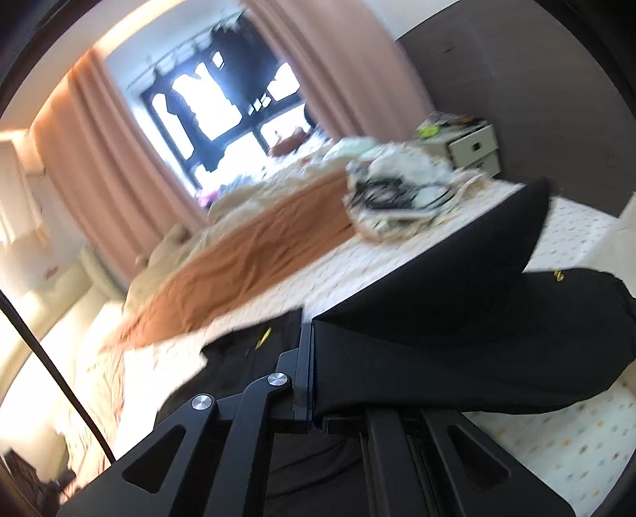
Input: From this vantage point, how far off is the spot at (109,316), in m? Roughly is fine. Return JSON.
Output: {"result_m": 1.06}
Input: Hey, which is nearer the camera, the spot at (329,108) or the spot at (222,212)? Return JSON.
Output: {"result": "spot at (222,212)"}
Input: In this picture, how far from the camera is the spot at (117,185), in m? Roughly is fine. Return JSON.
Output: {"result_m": 1.13}
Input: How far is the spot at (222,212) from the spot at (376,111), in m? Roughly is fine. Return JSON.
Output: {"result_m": 1.06}
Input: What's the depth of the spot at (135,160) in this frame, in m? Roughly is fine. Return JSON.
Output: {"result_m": 1.12}
